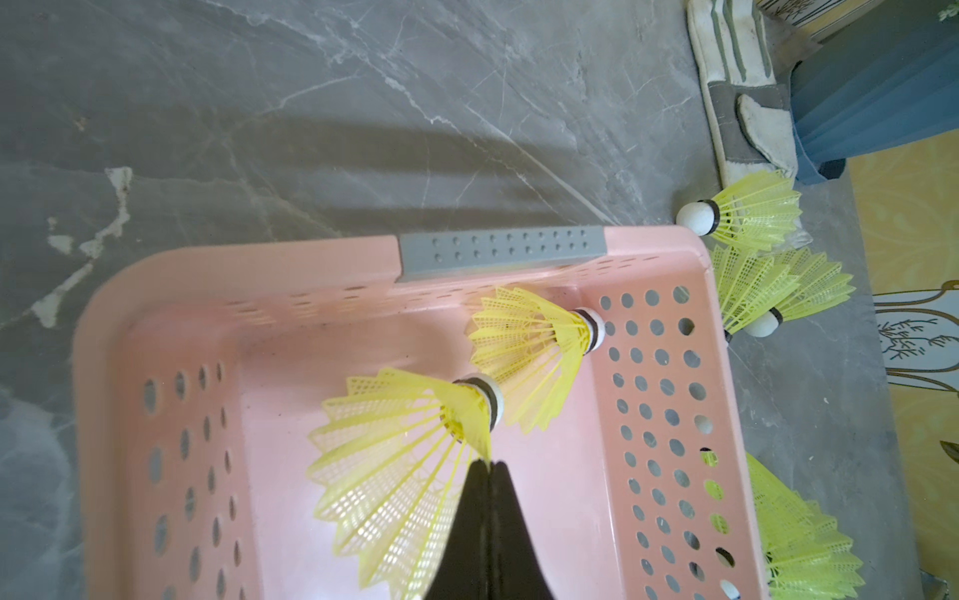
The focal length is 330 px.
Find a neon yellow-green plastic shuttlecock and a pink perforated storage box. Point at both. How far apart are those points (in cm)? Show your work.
Neon yellow-green plastic shuttlecock: pixel (750, 215), depth ≈ 26.3 cm
Pink perforated storage box: pixel (637, 532), depth ≈ 20.6 cm
Difference in the image plane ≈ 22.6 cm
Depth difference = 26.3 − 20.6 = 5.7 cm
Straight-line distance = √(difference in the image plane² + depth difference²) = √(22.6² + 5.7²) = 23.3 cm
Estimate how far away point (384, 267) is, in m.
0.09
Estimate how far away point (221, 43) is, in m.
0.15
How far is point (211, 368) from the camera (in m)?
0.11
